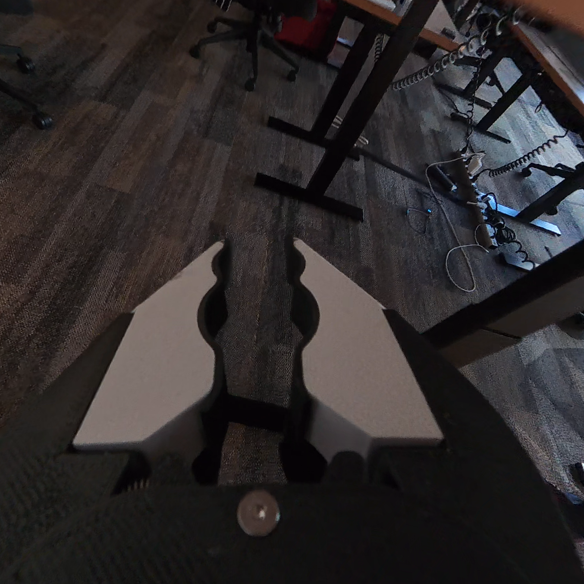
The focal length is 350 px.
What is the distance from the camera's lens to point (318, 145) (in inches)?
76.35

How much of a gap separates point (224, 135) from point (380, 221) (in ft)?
2.966

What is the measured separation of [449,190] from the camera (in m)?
2.197

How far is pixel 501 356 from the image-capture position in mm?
1625

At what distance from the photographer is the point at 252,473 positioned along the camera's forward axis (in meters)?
1.000

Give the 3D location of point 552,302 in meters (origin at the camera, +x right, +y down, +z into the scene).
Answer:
(0.302, 0.009, 0.436)

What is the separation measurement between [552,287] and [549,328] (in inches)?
68.75

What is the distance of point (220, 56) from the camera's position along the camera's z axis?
81.00 inches

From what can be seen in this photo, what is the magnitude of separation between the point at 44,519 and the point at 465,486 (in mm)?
66

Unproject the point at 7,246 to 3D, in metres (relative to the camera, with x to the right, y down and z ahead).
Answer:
(-0.910, -0.150, 1.027)

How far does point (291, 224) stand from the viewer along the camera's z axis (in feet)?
5.088

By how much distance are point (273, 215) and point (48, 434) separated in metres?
1.522

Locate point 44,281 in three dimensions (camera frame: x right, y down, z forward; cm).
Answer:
(-77.5, -3.7, 101.9)

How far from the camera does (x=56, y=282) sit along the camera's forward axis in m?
1.033

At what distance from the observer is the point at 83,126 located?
1381mm

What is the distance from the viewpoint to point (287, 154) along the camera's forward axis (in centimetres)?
180.5

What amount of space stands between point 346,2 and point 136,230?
48.66 inches
